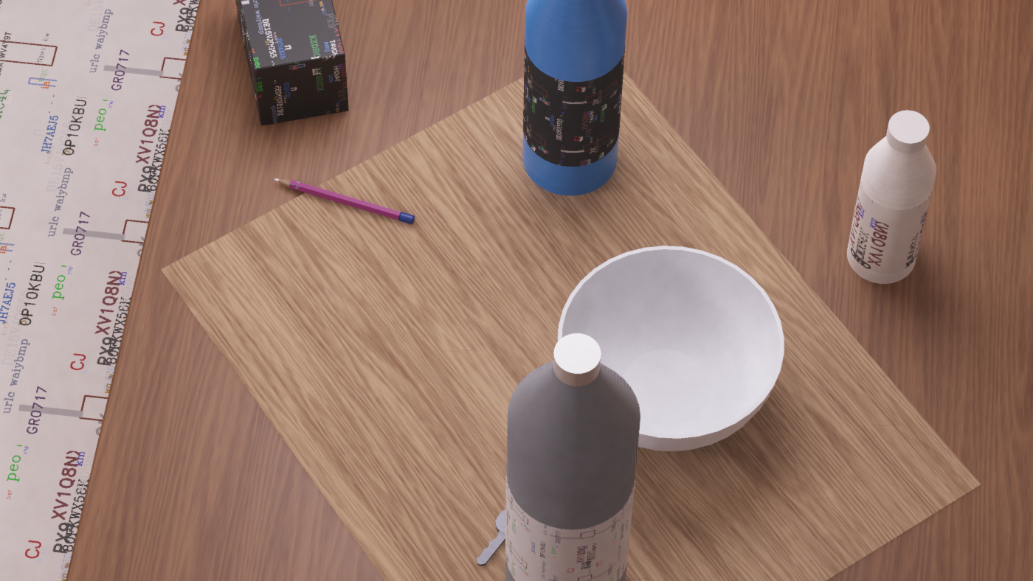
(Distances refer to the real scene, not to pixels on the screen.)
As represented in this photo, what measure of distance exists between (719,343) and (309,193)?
349 millimetres

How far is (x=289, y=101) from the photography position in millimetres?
2266

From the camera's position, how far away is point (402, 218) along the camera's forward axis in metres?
2.230

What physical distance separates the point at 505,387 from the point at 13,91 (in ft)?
3.552

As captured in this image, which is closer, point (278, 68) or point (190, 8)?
point (278, 68)

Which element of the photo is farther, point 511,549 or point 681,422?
point 681,422

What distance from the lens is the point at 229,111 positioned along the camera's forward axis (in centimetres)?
229.3

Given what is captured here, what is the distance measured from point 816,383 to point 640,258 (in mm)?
165

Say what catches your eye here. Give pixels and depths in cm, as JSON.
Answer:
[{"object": "pencil", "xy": [348, 200], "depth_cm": 223.7}, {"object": "bowl", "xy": [681, 341], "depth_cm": 217.1}]

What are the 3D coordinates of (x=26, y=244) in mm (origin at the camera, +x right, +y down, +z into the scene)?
(-509, -48, 2945)

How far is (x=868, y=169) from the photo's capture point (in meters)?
2.117

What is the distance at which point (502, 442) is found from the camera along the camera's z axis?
2128 millimetres

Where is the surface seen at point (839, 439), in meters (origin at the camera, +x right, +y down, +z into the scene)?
(0.243, 0.112, 2.132)

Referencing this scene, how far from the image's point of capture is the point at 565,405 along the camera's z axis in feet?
5.985

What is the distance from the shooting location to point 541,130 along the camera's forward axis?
7.190 feet

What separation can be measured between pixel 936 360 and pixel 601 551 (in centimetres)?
36.5

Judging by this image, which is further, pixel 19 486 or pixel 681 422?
pixel 19 486

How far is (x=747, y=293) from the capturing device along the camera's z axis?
84.05 inches
